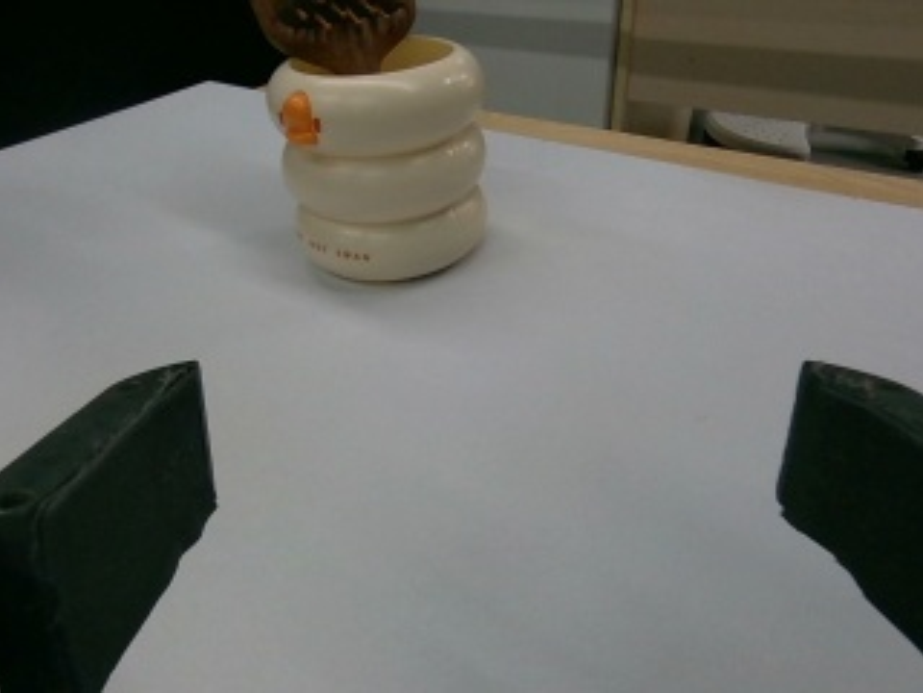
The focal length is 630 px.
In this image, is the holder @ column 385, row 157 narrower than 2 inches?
No
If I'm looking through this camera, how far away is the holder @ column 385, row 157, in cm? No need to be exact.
28 centimeters
